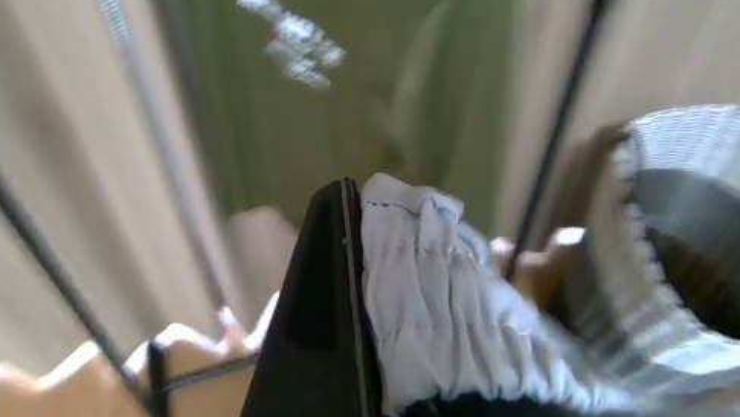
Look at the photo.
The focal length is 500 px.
The point at (629, 116) has a depth from the camera of 110.7cm.
The point at (151, 255) has a depth from the camera of 96.1cm.
The point at (704, 181) has a depth from the camera of 120.7cm.
The point at (141, 217) has a depth from the camera of 88.5cm.
The point at (145, 232) has a depth from the camera of 91.3cm.
The point at (614, 275) has a depth from the camera of 88.8cm.
The range from the camera to the point at (20, 370) is 108.8cm.
